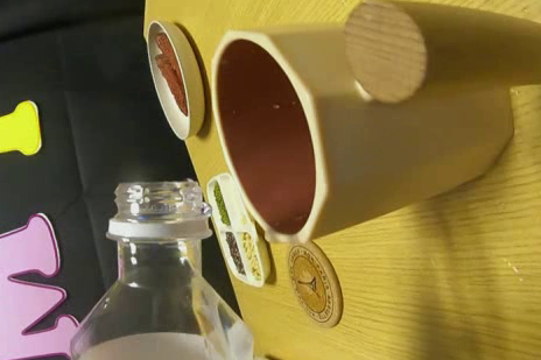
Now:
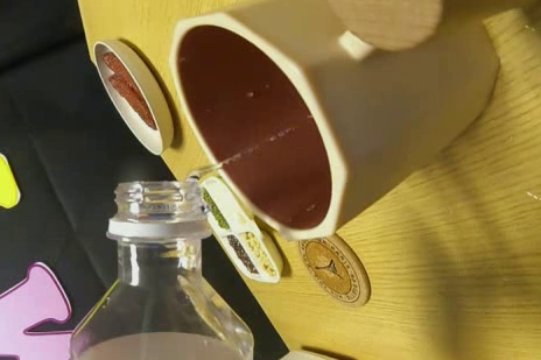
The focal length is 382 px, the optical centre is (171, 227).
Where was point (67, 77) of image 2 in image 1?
[116, 44]
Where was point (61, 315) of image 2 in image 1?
[48, 269]
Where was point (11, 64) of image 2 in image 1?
[69, 20]
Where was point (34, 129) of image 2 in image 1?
[71, 87]
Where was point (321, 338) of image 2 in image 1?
[286, 351]
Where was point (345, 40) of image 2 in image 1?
[356, 82]
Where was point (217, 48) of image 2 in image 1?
[253, 61]
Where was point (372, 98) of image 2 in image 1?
[371, 137]
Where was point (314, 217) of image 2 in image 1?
[294, 230]
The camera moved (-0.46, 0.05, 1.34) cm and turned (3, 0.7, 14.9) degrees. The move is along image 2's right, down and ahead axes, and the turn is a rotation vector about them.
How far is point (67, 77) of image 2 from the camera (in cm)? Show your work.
In image 1: (116, 44)
Lens distortion: too large to triangulate
Estimated depth: about 92.2 cm
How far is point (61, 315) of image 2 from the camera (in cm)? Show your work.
In image 1: (48, 269)
Lens distortion: too large to triangulate
Estimated depth: about 74.5 cm
